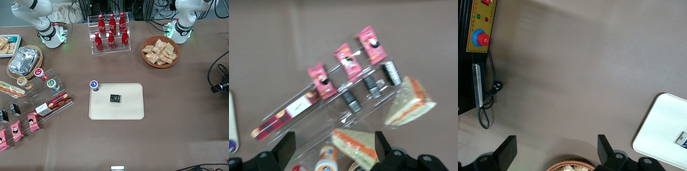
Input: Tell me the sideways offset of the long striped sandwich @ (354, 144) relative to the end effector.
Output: Right: 0.034 m
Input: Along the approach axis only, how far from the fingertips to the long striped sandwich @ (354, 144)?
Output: 0.197 m
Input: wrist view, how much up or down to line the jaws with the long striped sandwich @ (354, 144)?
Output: Down: 0.129 m
